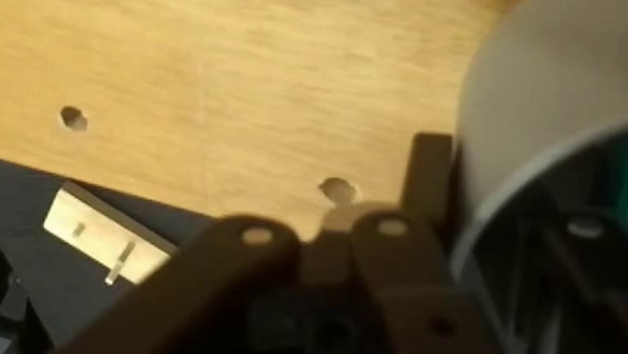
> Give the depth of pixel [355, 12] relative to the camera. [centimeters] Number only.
20.5
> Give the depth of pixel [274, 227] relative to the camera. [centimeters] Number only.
12.7
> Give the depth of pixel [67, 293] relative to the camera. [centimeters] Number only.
75.5
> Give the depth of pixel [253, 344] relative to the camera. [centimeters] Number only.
10.6
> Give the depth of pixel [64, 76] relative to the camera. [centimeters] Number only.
24.7
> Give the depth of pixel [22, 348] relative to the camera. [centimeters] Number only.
144.9
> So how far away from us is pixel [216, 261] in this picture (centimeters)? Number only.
11.8
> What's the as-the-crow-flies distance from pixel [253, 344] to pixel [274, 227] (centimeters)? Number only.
2.4
